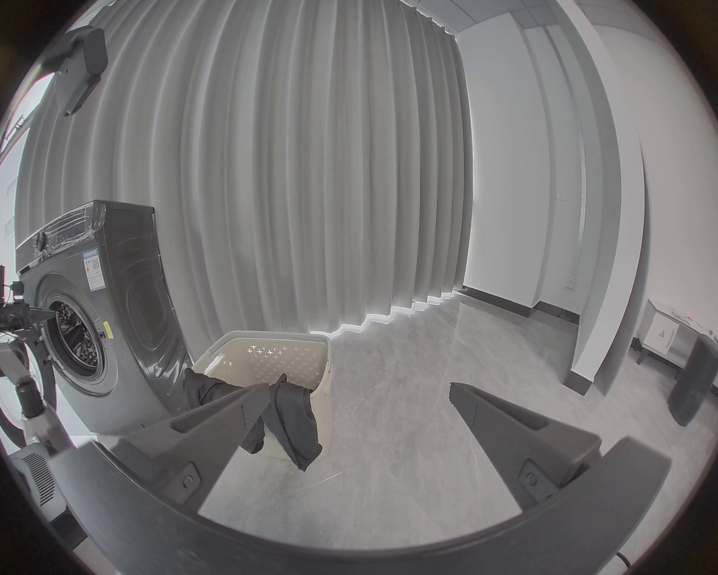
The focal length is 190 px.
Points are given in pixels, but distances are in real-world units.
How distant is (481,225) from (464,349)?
123.2cm

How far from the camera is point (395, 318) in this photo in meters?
1.449

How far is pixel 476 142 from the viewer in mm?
1402

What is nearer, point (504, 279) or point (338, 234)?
point (338, 234)

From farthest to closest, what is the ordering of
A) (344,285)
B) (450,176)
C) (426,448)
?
(450,176) → (344,285) → (426,448)

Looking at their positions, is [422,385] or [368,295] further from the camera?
[368,295]

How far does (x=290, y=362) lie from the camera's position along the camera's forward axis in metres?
0.626

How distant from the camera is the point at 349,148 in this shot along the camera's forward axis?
0.934m

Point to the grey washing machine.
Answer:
(128, 269)

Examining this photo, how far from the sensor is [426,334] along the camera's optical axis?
47.98 inches

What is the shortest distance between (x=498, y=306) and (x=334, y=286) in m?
1.554

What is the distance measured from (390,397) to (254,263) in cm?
87.1

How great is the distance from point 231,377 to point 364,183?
43.33 inches

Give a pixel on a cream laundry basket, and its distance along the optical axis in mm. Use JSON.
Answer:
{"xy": [261, 355], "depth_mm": 622}

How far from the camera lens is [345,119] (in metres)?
0.871

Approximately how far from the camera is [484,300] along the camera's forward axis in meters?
1.737

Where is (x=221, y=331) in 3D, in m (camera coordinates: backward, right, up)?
(-0.846, -0.704, -0.226)

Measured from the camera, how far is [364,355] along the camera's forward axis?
1.035m

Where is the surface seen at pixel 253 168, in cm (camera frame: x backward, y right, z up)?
(-71.8, -47.3, 52.8)
